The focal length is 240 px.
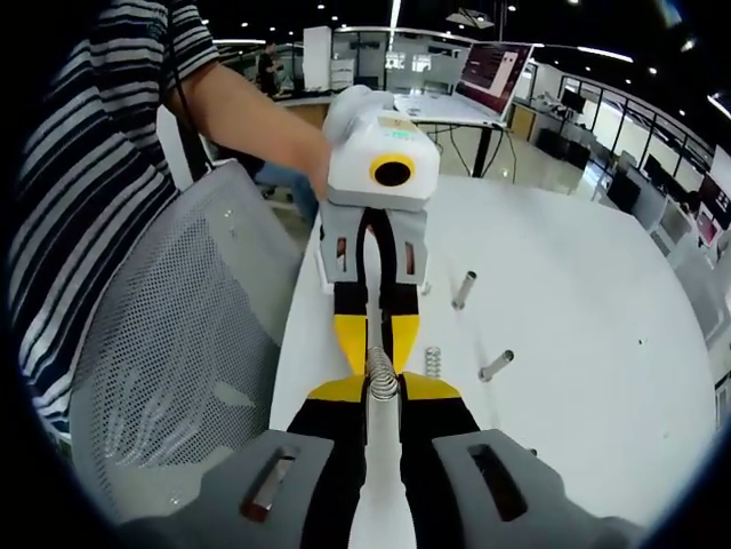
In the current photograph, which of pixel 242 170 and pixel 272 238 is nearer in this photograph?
pixel 242 170

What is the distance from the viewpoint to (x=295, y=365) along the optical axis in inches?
9.09

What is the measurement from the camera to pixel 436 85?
3839 millimetres

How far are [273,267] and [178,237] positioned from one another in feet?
0.441

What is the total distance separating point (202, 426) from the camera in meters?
0.148

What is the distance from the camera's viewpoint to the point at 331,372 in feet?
0.755

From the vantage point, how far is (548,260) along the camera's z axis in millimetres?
353

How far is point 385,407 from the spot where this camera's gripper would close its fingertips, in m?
0.108

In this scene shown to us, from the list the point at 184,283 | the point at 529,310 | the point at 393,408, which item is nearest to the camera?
the point at 184,283

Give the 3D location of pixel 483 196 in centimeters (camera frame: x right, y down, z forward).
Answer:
(24.0, -16.4, 48.5)

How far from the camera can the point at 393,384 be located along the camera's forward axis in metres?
0.115

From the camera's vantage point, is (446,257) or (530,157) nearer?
(446,257)

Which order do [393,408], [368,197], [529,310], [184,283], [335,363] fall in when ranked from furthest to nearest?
[529,310]
[335,363]
[393,408]
[184,283]
[368,197]

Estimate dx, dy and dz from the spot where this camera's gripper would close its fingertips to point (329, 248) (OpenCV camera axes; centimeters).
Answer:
(-3.7, -7.6, 4.2)

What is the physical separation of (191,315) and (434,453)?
8.81 inches

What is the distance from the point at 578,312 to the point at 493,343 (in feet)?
0.592

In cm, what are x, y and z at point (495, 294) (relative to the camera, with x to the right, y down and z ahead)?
(16.3, 3.4, 30.2)

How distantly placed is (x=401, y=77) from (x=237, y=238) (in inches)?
211.71

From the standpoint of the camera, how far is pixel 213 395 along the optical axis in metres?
0.173

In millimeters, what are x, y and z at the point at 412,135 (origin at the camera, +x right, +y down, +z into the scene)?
(20, -71, 114)

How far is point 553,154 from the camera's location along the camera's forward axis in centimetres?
331.0

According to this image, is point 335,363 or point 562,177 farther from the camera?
point 562,177

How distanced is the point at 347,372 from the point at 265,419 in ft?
0.387

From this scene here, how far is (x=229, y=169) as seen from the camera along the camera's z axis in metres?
0.223

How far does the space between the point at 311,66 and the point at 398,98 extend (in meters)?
4.932

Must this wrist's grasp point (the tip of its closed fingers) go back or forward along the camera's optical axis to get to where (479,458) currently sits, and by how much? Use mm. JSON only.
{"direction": "back", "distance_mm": 79}

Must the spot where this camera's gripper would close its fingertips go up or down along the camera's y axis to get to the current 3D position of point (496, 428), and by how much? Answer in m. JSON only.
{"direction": "down", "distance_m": 0.099}
